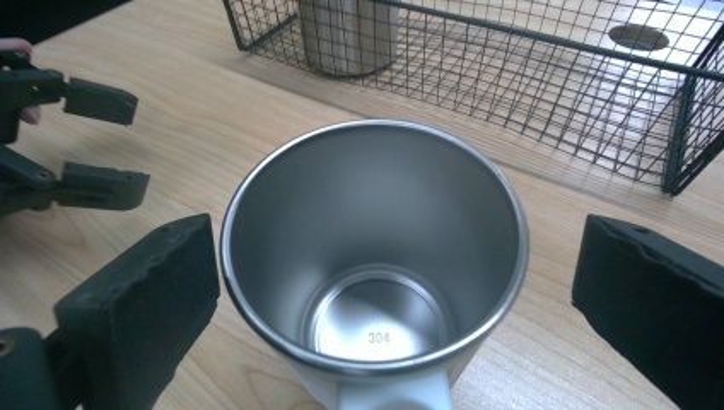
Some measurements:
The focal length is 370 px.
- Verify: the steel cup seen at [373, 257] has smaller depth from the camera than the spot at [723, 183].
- Yes
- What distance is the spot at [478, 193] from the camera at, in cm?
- The spot at [478, 193] has a depth from the camera of 12.0 cm.
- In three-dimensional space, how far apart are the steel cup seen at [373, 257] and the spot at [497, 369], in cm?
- The straight-line distance between the steel cup seen at [373, 257] and the spot at [497, 369] is 8.5 cm.
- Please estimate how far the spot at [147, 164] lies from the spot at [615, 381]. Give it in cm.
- A straight line from the spot at [147, 164] to the spot at [615, 381] would be 31.7 cm long.
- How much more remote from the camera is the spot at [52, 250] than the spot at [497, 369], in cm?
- The additional distance from the camera to the spot at [52, 250], beyond the spot at [497, 369], is 5.8 cm.
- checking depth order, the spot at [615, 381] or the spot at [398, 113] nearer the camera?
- Between the spot at [398, 113] and the spot at [615, 381], the nearer to the camera turns out to be the spot at [615, 381].
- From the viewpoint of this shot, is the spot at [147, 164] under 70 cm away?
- Yes
